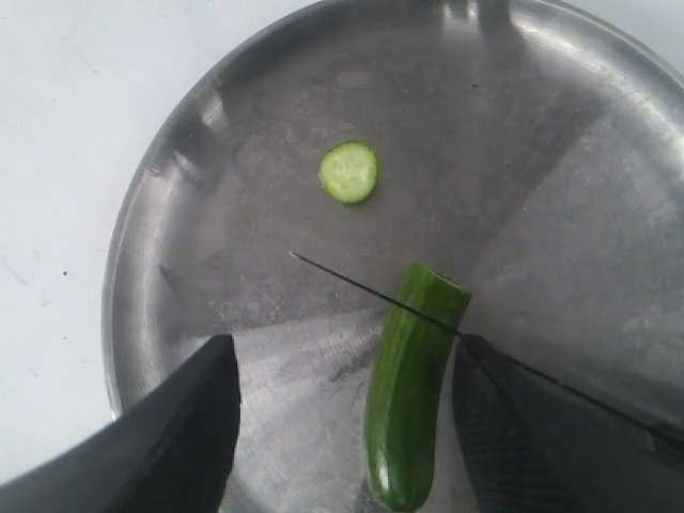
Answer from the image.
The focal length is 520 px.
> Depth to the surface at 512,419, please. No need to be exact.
Judging by eye, the surface at 512,419 is 92mm from the camera.
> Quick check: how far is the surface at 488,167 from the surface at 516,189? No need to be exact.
Going straight from the surface at 488,167 to the surface at 516,189 covers 14mm.
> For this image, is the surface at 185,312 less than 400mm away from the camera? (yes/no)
yes
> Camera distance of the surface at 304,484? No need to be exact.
The distance between the camera and the surface at 304,484 comes out to 189mm.
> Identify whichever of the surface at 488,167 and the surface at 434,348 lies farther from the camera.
Given the surface at 488,167 and the surface at 434,348, the farther one from the lens is the surface at 488,167.
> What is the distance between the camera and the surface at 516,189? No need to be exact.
The surface at 516,189 has a depth from the camera of 213mm.
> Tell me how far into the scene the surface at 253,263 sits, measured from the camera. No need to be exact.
The surface at 253,263 lies at roughly 205mm from the camera.
